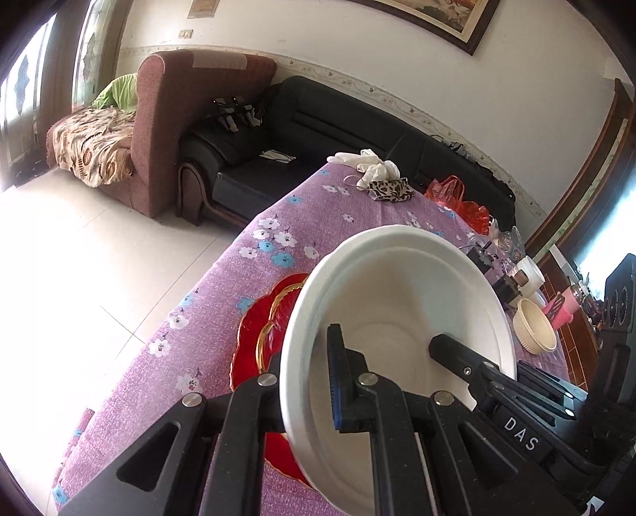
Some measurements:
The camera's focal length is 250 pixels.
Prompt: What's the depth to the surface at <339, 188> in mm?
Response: Somewhere near 451 mm.

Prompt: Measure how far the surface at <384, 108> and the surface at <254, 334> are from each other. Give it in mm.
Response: It comes to 1674 mm.

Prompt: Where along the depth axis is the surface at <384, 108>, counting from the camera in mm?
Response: It's about 1326 mm away.

